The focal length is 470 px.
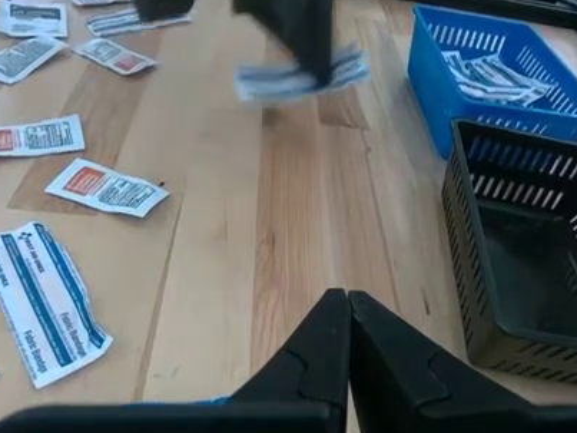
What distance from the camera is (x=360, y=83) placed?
1.309 ft

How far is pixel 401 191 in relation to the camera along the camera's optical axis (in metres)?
0.306

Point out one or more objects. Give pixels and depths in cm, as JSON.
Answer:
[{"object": "table", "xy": [246, 241], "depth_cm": 25.6}]

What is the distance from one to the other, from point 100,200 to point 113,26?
20.9cm

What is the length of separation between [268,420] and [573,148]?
307mm

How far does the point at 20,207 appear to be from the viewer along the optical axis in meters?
0.249

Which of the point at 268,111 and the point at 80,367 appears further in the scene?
the point at 268,111

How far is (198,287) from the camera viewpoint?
9.07 inches

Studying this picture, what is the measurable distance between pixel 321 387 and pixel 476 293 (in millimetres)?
173

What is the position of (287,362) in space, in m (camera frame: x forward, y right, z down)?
(0.070, 0.000, 0.022)

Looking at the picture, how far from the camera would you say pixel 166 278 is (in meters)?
0.231

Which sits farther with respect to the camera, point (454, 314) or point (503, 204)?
point (503, 204)

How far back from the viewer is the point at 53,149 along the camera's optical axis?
0.282 meters

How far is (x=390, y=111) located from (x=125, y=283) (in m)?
0.249

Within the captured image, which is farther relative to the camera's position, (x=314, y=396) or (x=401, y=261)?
(x=401, y=261)

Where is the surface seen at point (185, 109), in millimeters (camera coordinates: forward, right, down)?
(333, -72, -75)

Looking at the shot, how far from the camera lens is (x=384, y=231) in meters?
0.278

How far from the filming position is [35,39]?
0.361 metres
